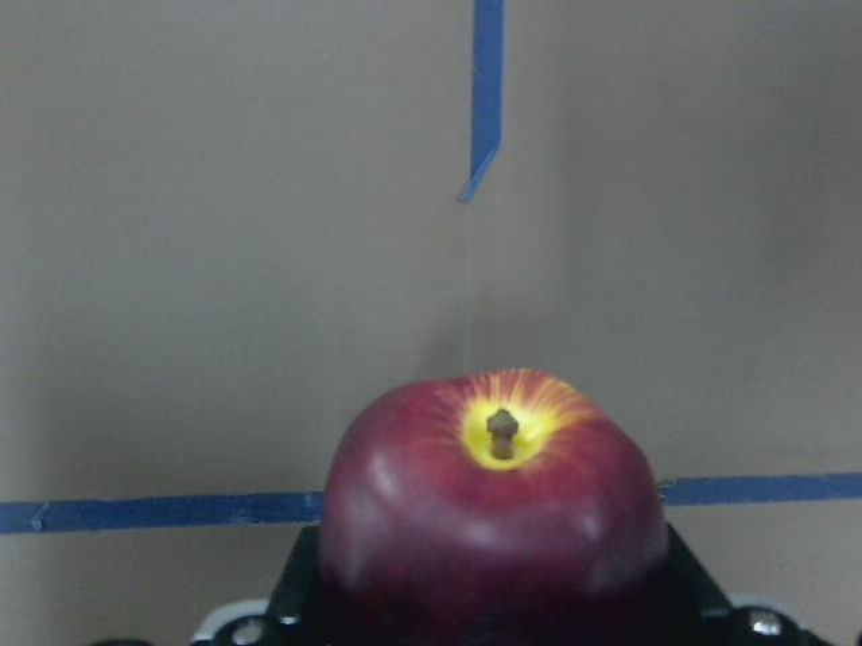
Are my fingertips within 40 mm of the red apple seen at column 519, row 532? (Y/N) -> Y
